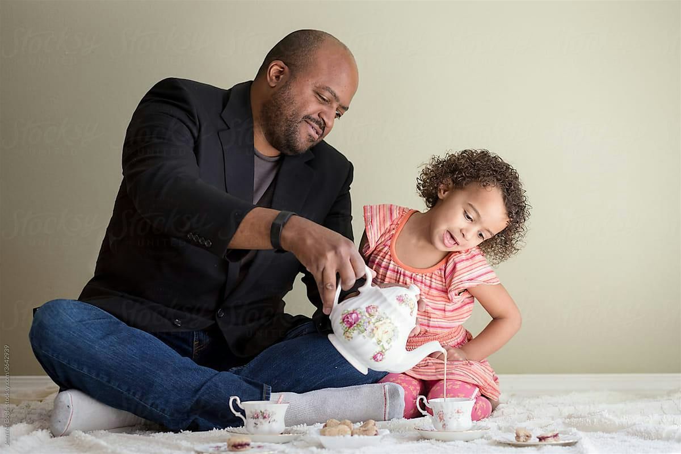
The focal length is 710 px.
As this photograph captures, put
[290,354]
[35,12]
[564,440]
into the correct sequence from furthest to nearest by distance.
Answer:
1. [35,12]
2. [290,354]
3. [564,440]

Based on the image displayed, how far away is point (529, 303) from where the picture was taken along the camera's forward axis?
8.63ft

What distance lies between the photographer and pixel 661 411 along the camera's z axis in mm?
1796

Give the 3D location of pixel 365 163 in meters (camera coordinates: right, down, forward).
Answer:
(0.09, -0.23, 2.59)

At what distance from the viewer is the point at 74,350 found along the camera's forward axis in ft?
4.74

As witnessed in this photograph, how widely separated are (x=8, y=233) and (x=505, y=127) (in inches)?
72.0

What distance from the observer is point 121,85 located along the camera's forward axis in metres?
2.51

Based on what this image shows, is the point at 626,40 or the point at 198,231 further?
the point at 626,40

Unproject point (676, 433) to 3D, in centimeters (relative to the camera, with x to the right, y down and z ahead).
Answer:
(60, 37, 126)

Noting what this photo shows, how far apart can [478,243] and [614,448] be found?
0.82 meters

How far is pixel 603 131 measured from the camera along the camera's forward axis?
2643mm

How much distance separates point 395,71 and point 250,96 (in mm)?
844

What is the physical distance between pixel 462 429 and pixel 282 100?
950mm

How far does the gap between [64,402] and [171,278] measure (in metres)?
0.40

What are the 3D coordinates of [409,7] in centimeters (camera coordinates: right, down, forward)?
(25, -81, 261)

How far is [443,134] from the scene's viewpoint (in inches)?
103

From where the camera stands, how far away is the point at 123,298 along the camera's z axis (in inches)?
65.1

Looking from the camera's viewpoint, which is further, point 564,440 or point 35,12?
point 35,12

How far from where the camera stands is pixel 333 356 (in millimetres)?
1630

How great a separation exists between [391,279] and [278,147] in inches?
19.4

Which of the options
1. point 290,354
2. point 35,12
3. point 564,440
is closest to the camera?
point 564,440

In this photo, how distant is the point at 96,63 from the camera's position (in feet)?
8.25

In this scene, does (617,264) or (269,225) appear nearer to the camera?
(269,225)
